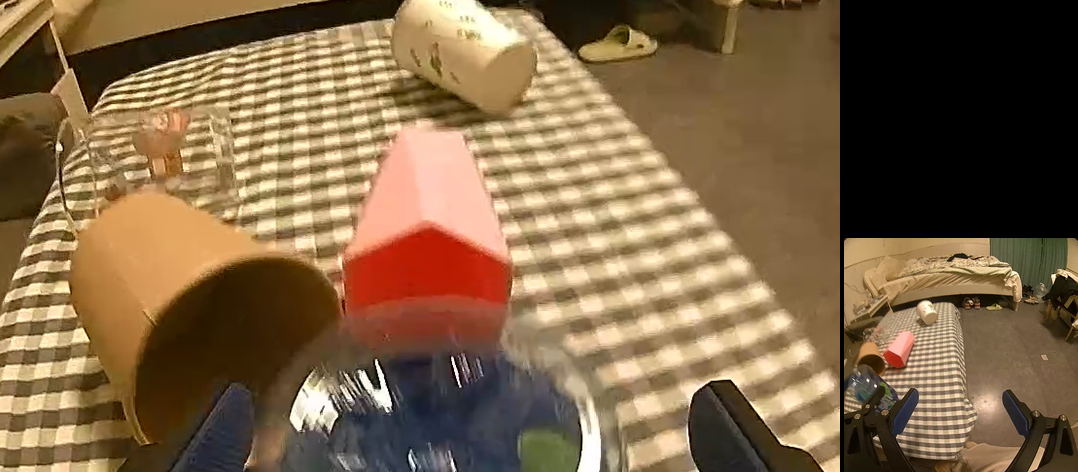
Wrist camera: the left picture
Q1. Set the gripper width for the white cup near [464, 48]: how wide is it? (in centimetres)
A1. Approx. 6.2cm

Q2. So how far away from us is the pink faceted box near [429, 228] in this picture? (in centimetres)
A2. Approx. 20.6cm

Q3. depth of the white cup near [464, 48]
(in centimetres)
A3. Approx. 36.1cm

